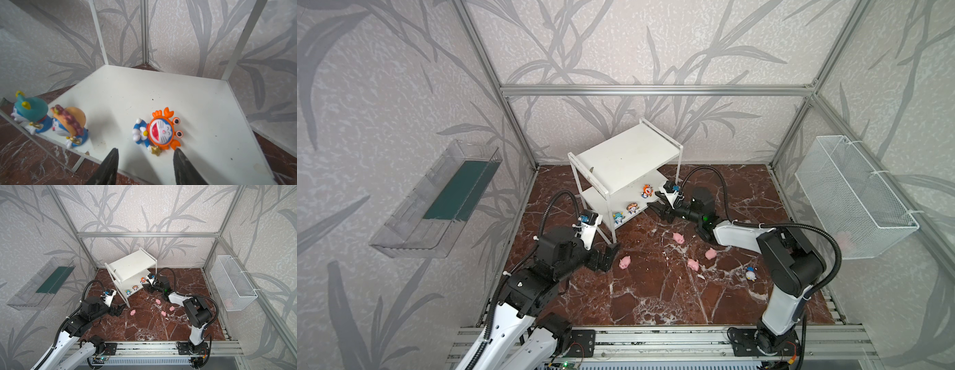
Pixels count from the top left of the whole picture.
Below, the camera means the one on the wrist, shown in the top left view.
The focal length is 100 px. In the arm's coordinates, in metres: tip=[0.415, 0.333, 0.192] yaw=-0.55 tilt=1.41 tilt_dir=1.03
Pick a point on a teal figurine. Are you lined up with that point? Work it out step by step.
Teal figurine: pixel (30, 113)
Where the gripper would land, going straight down: (143, 162)
Error right in the image ~ -0.124 m
Error up in the image ~ 0.034 m
Image right, in the arm's axes = (cos(yaw), sin(yaw)) = (cos(-0.55), sin(-0.55)) = (0.853, -0.523)
Image up, in the arm's axes = (-sin(yaw), cos(yaw)) = (0.523, 0.853)
Move = error right * image right + error up * image up = -0.124 * (0.853, -0.523) + 0.034 * (0.523, 0.853) = (-0.088, 0.094) m
Goal = tip + move = (0.415, 0.333) + (-0.088, 0.094) = (0.327, 0.427) m
Length of the move = sqrt((-0.088)**2 + 0.094**2) = 0.129 m
Lined up (within 0.02 m)? 0.129 >= 0.02, so no
